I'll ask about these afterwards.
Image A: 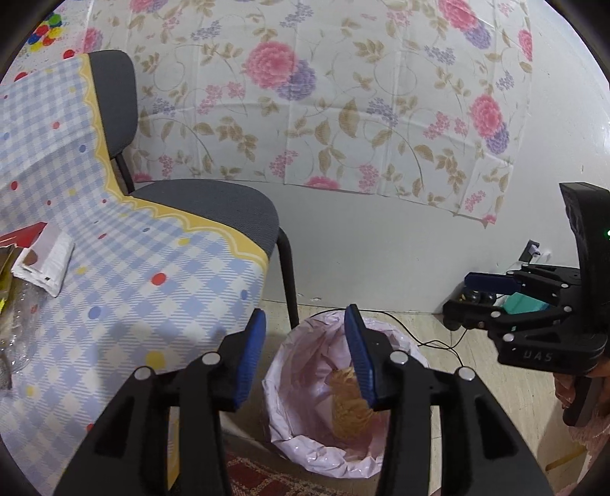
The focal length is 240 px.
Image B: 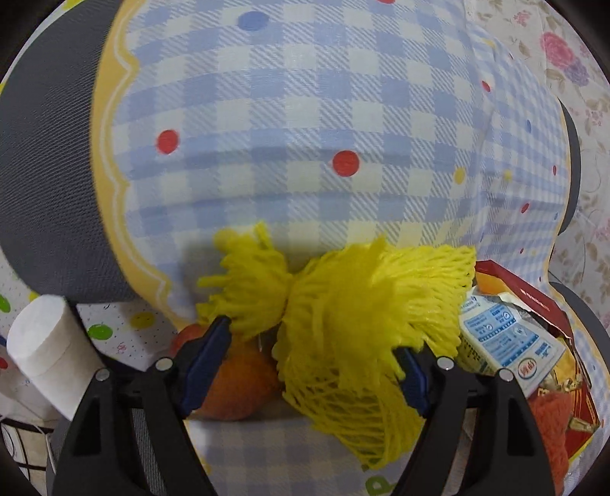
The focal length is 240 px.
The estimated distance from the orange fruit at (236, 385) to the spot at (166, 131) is 15.2 centimeters.
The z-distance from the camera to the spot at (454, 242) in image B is 15.1 centimeters.
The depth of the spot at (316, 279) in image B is 11.8 centimeters.
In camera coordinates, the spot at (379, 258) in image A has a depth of 63.0 centimeters.
